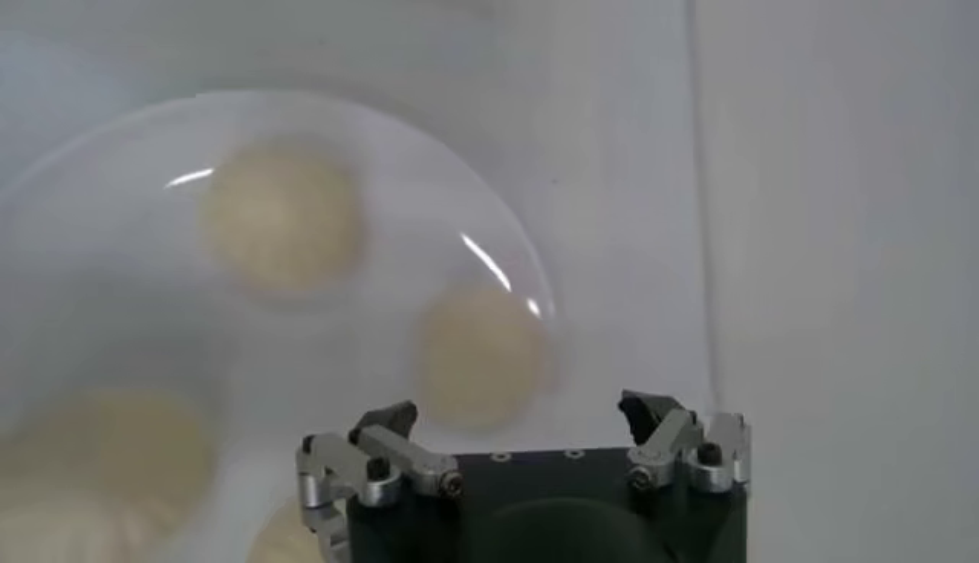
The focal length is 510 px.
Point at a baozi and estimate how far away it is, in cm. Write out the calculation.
Location: (482, 355)
Opposite edges: (481, 285), (481, 432)
Size in pixels = 432 − 285 = 147 px
True size ≈ 9.7 cm
Distance from the camera = focal length × true size / size in pixels = 510 × 9.7 / 147 = 33.7 cm
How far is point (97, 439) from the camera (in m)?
0.239
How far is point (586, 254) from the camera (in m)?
0.394
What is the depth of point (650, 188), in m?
0.437
